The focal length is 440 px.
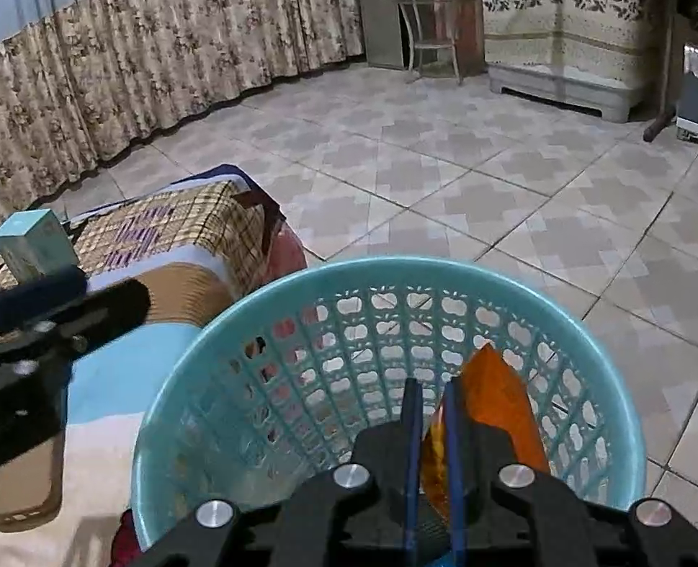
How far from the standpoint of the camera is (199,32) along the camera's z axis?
2.216 m

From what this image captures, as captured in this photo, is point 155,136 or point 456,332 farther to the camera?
point 155,136

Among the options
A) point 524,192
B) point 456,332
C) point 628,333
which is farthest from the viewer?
point 524,192

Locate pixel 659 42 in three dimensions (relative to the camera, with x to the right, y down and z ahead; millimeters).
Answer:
(1279, -1051, 1348)

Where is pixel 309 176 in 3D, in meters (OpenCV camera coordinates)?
(-0.148, -0.377, 1.556)

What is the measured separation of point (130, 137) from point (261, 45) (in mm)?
983

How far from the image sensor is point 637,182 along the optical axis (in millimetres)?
1176

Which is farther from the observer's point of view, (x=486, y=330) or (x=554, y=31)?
(x=554, y=31)

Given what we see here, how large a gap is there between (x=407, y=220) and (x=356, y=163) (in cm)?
45.2

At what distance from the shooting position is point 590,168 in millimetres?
1285

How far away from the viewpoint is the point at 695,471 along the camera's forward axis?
1.719ft

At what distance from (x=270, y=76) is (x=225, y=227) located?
2.558 meters

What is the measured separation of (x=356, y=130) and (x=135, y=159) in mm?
1267

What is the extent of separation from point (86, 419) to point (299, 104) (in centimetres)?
230.4

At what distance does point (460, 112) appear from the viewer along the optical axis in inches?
71.50

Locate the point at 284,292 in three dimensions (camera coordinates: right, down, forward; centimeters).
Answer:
(-4.1, 0.6, 28.0)

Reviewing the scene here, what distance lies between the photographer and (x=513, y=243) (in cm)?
106.6

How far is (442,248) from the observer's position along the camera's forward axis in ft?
3.621

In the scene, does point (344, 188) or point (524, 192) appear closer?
point (524, 192)

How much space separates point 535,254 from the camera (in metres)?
1.017

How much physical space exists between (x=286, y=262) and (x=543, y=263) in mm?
672

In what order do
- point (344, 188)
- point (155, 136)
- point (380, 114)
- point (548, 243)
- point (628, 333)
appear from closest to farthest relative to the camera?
point (628, 333) → point (548, 243) → point (344, 188) → point (380, 114) → point (155, 136)

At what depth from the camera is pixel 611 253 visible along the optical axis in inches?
37.91
